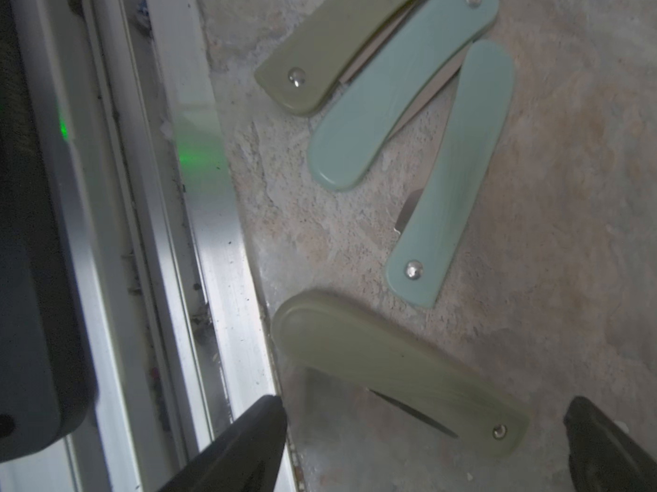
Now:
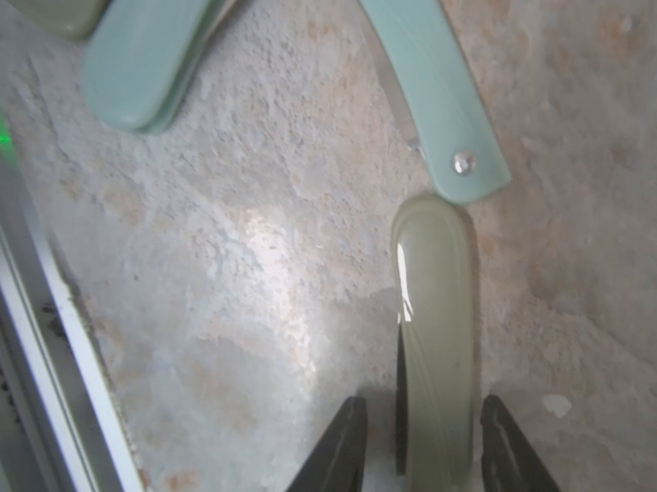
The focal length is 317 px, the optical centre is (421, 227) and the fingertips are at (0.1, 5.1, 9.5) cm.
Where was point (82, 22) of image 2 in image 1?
[309, 105]
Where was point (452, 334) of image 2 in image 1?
[548, 368]
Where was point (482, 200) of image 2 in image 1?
[576, 267]
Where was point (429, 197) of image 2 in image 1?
[541, 262]
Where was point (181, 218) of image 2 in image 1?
[355, 259]
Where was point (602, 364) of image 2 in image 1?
[651, 398]
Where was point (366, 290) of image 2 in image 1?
[489, 329]
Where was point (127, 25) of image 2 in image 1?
[344, 112]
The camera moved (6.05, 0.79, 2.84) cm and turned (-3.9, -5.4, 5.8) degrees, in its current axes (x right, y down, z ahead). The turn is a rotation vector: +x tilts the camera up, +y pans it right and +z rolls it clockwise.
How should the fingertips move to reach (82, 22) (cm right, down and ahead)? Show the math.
Same point in image 1: (309, 105)
Lens distortion: small
Corrected for the turn = (309, 105) rotated by (3.9, 5.4, -5.8) degrees = (326, 94)
Disparity in x = 326 − 82 = 244 px
Pixels from centre = 326 − 421 = -95 px
Depth = (focal length × move right − pixels from centre × move ahead) / disparity = (317 × 6.05 − (-95) × 2.84) / 244 = (1917.85 − (-269.8)) / 244 = 2187.65 / 244 = 9.0 cm
Right of the camera ≈ -9.6 cm
Down from the camera ≈ -5.5 cm
From the fingertips = (right, down, depth) − fingertips = (-9.6, -5.5, 9.0) − (0.1, 5.1, 9.5) = (-9.7, -10.6, -0.5) cm
Between the fingers? no
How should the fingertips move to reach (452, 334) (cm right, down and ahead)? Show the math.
Same point in image 1: (548, 368)
Lens distortion: small
Corrected for the turn = (548, 368) rotated by (3.9, 5.4, -5.8) degrees = (593, 333)
Disparity in x = 593 − 452 = 141 px
Pixels from centre = 593 − 421 = 172 px
Depth = (focal length × move right − pixels from centre × move ahead) / disparity = (317 × 6.05 − 172 × 2.84) / 141 = (1917.85 − 488.48) / 141 = 1429.37 / 141 = 10.1 cm
Right of the camera ≈ 1.0 cm
Down from the camera ≈ 3.2 cm
From the fingertips = (right, down, depth) − fingertips = (1.0, 3.2, 10.1) − (0.1, 5.1, 9.5) = (0.9, -1.9, 0.6) cm
Between the fingers? maybe
